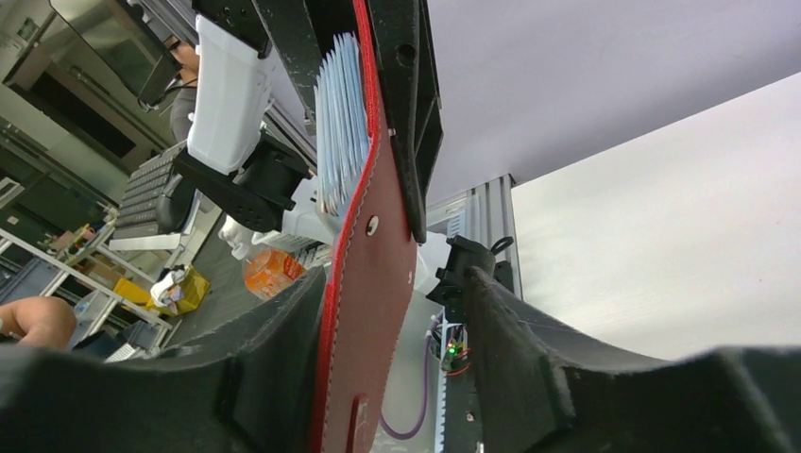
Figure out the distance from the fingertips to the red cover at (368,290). Approx. 0.5 in.
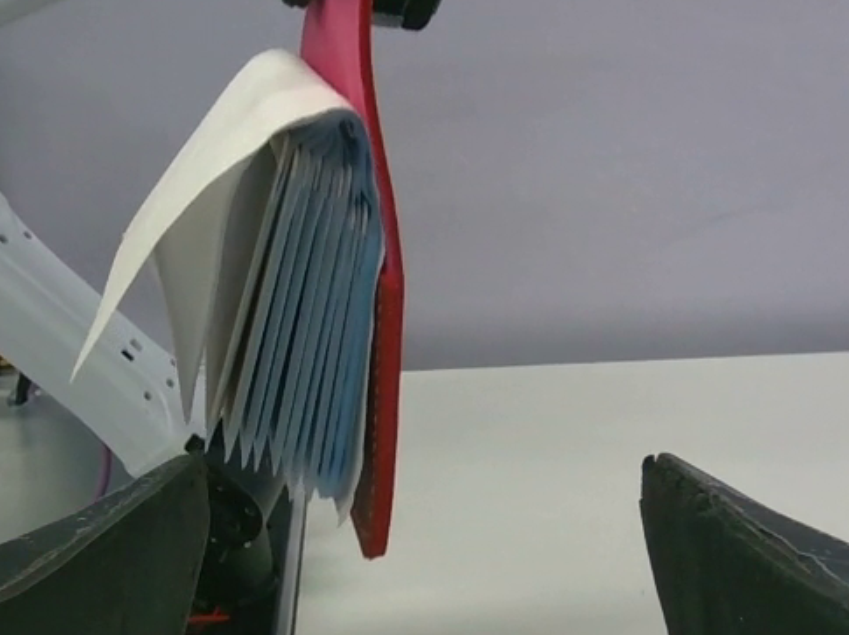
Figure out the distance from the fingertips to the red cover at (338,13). Approx. 3.4 in.
